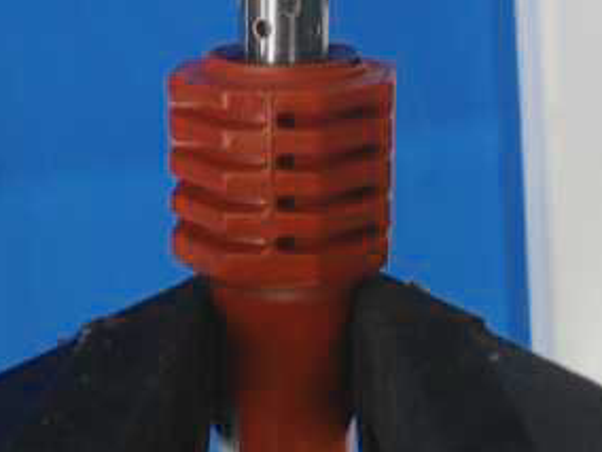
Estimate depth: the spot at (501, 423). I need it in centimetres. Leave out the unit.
9.7
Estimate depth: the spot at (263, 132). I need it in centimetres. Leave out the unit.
14.5
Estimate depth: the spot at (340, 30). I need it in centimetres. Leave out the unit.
29.0
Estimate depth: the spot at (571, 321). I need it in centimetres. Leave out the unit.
31.8
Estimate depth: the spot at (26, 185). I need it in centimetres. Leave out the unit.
28.9
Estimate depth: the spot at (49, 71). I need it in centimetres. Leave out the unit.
28.3
